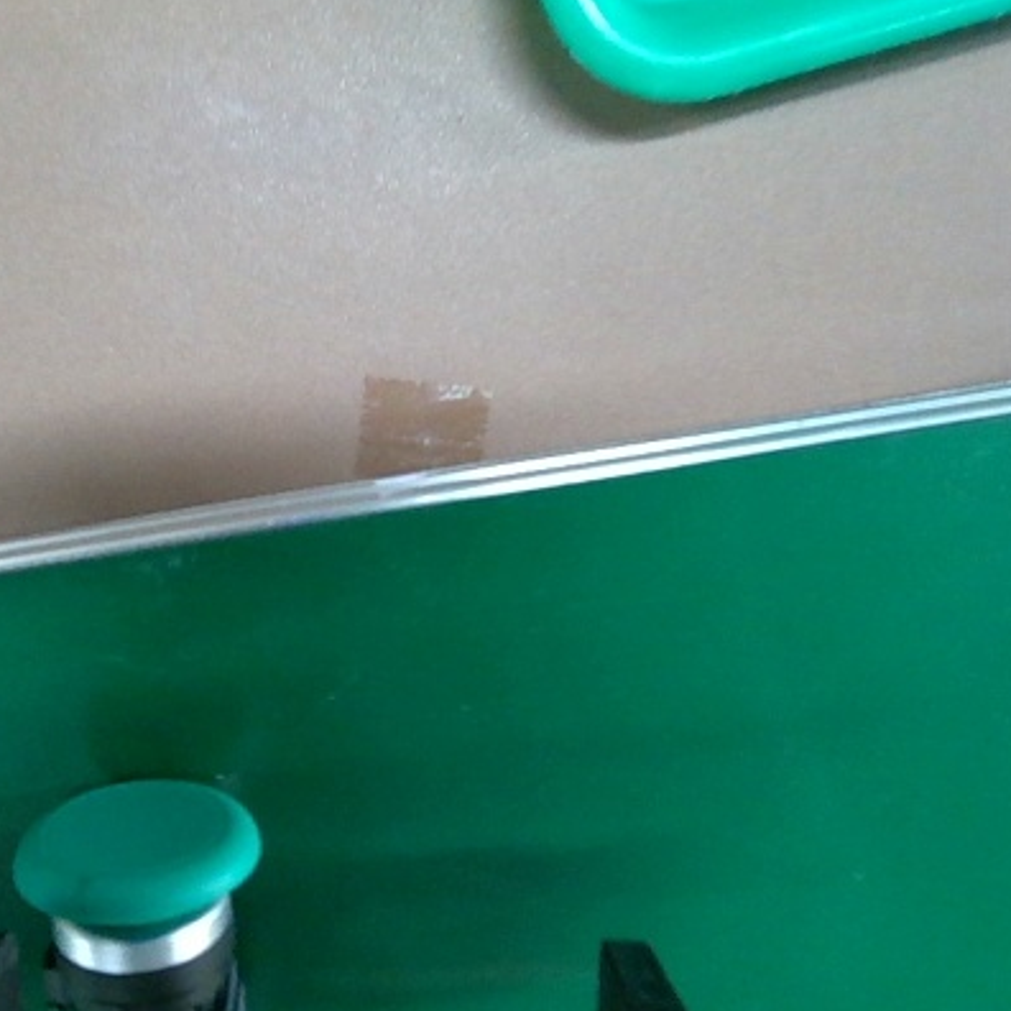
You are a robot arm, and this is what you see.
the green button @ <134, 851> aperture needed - 3.8 cm
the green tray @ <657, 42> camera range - 18.6 cm
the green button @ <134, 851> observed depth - 15.6 cm
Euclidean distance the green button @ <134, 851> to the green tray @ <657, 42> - 17.5 cm
